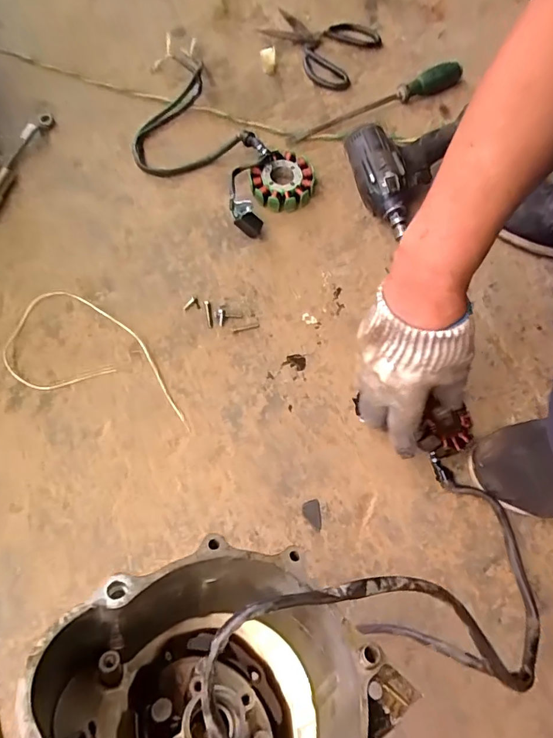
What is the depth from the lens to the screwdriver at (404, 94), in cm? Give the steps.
Edges: (295, 143), (458, 62)
Actual size across the line of sight ≈ 27.7 cm
Size in the image = sqrt((458 - 295)^2 + (143 - 62)^2) = 182 px
Focal length ≈ 460 px
Depth = focal length * actual size / size in the image = 460 * 27.7 / 182 = 70.0 cm
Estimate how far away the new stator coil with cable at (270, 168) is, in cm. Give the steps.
Edges: (171, 55), (315, 190)
Actual size across the line of sight ≈ 26.6 cm
Size in the image = sqrt((315 - 171)^2 + (190 - 55)^2) = 197 px
Depth = focal length * actual size / size in the image = 460 * 26.6 / 197 = 62.1 cm
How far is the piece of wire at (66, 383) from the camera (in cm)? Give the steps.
Edges: (4, 367), (181, 409)
Actual size across the line of sight ≈ 20.5 cm
Size in the image = sqrt((181 - 4)^2 + (409 - 367)^2) = 182 px
Depth = focal length * actual size / size in the image = 460 * 20.5 / 182 = 51.8 cm
